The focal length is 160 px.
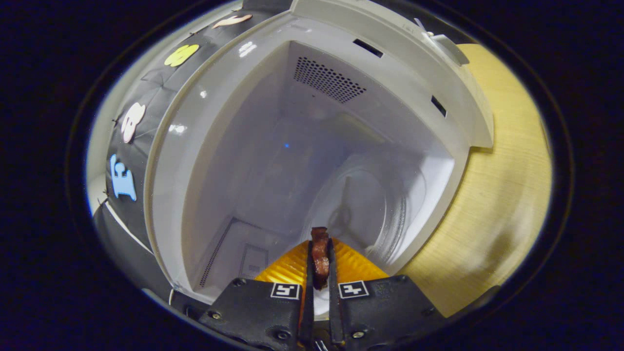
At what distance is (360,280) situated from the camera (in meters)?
0.069

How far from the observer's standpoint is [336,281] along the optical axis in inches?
2.71

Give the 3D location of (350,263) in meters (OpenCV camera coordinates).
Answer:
(0.024, 0.064, 0.087)

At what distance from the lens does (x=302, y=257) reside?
0.324 ft

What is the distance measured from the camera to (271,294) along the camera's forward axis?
0.053 m

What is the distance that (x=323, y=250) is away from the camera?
0.107 metres

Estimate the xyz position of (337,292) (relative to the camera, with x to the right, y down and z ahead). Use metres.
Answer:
(0.012, 0.065, 0.058)

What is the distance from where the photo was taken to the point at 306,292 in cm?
6.1

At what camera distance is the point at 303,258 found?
0.320ft

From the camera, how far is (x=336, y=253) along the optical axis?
10.1 cm

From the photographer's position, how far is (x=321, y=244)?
0.375ft
